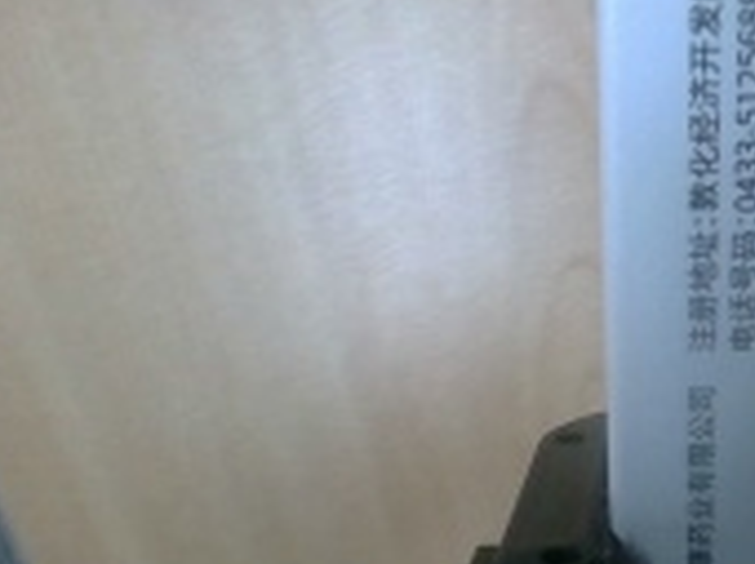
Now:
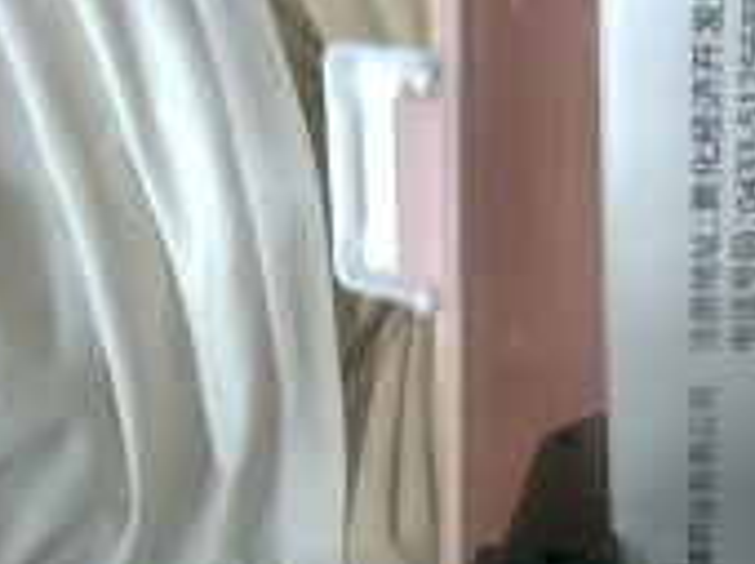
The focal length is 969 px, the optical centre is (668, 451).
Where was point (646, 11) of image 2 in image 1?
moved
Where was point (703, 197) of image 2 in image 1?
moved
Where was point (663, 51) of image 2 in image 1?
moved
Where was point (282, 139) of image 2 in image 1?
out of view
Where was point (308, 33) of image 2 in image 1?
out of view
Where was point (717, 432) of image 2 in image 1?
moved
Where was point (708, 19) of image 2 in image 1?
moved
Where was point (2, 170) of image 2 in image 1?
out of view
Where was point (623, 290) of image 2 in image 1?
moved
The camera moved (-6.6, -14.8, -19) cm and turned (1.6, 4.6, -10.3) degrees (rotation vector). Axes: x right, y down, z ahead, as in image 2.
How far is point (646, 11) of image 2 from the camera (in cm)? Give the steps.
Same point in image 1: it moved, so can't triangulate
Depth ≈ 6.4 cm
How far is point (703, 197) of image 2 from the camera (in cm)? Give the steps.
Same point in image 1: it moved, so can't triangulate
Depth ≈ 6.9 cm
